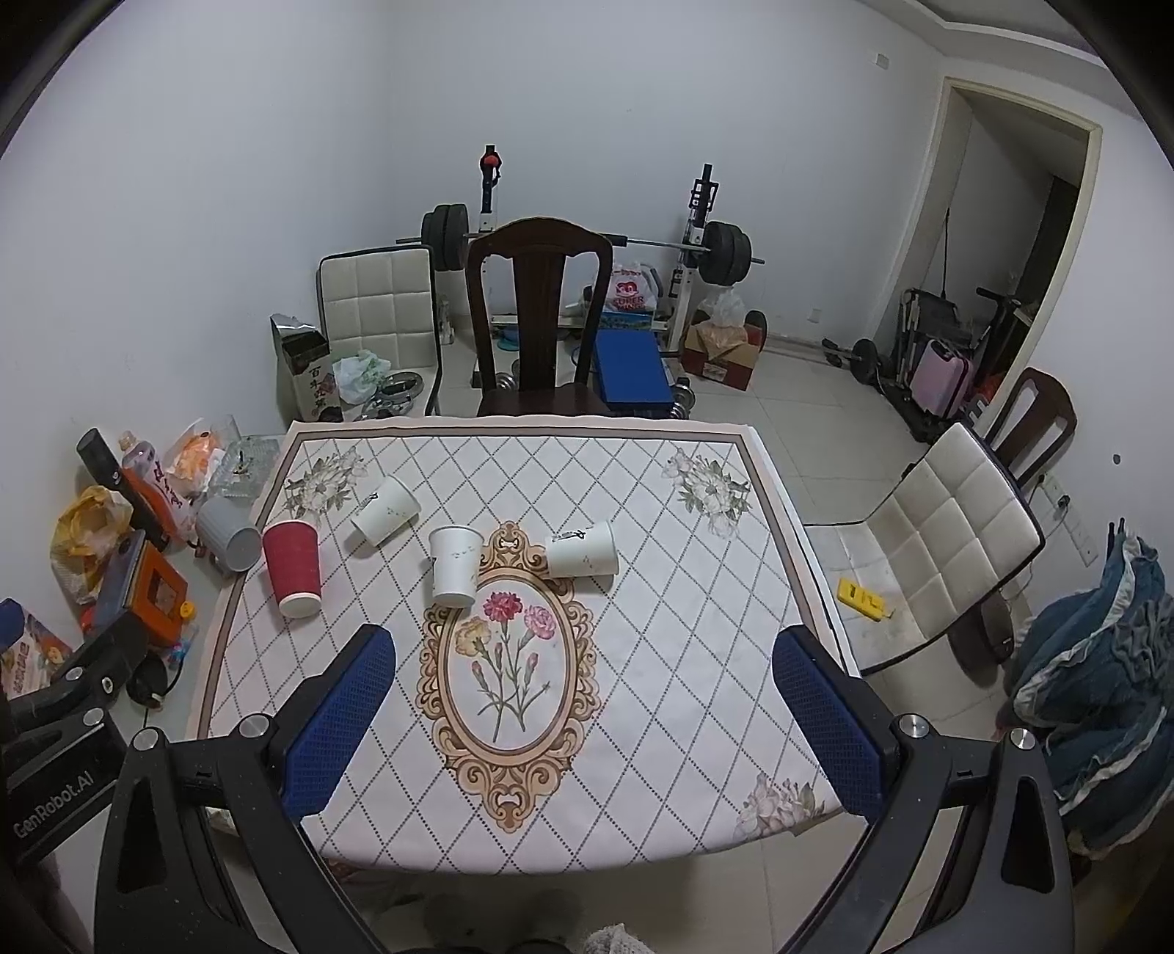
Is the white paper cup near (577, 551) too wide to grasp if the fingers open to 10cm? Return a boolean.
false
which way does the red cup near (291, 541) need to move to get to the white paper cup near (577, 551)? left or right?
right
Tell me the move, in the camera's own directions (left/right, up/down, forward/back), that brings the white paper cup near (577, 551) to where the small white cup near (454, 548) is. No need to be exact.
15cm left; 0cm up; 2cm back
